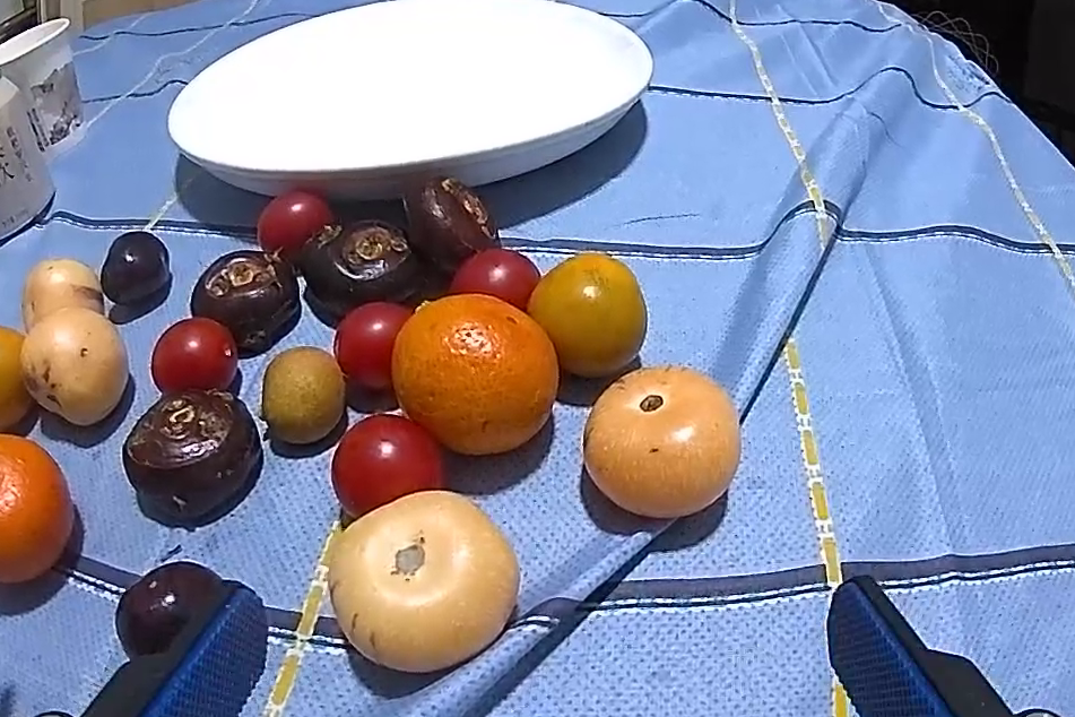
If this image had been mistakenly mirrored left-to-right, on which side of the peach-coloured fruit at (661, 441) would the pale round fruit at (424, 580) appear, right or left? Right.
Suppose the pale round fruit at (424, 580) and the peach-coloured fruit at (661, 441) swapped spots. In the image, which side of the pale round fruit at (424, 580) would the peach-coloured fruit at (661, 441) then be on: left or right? Left.
